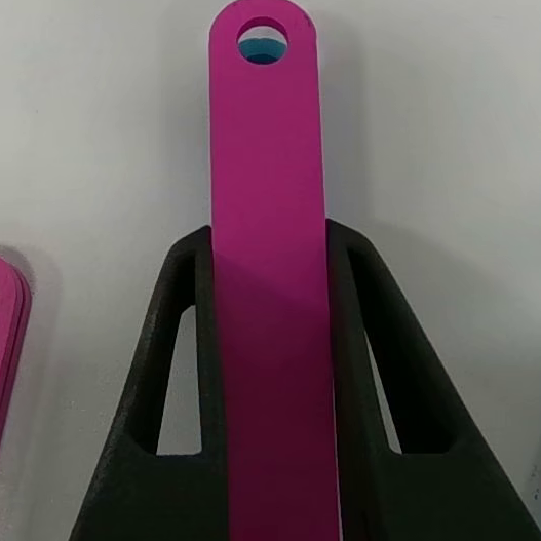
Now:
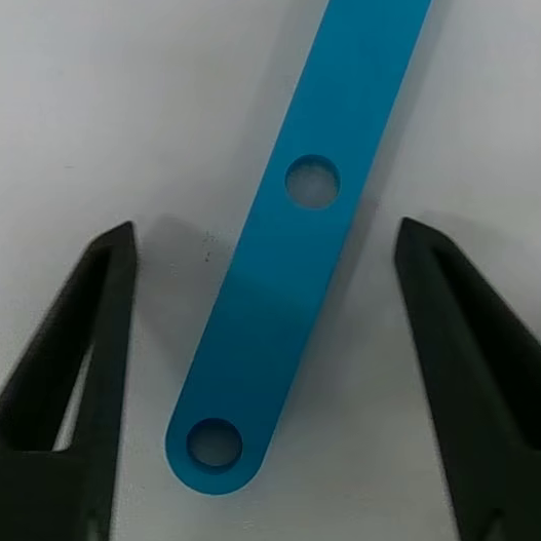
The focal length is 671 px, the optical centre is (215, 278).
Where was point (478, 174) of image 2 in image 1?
out of view
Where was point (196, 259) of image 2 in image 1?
[524, 495]
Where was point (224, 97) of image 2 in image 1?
out of view
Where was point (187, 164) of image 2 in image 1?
[511, 390]
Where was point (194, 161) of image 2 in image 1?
[518, 386]
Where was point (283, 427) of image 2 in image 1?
out of view
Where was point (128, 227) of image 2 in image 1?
hidden
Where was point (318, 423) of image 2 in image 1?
out of view
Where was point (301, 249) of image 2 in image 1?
out of view
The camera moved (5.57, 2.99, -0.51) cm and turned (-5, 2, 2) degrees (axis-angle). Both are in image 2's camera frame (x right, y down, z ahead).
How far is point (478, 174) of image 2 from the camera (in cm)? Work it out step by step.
Match in image 1: out of view, so can't triangulate
Depth ≈ 12.9 cm
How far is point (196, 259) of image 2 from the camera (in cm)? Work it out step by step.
Match in image 1: (524, 495)
Lens distortion: small
Without the rotation = (524, 495) rotated by (5, -2, -2) degrees = (495, 419)
Disparity in x = 495 - 196 = 299 px
Pixels from centre = 495 - 215 = 280 px
Depth = (focal length * move right - pixels from centre * move ahead) / disparity = (671 * 5.57 - 280 * (-0.51)) / 299 = (3737.47 - (-142.8)) / 299 = 3880.27 / 299 = 13.0 cm
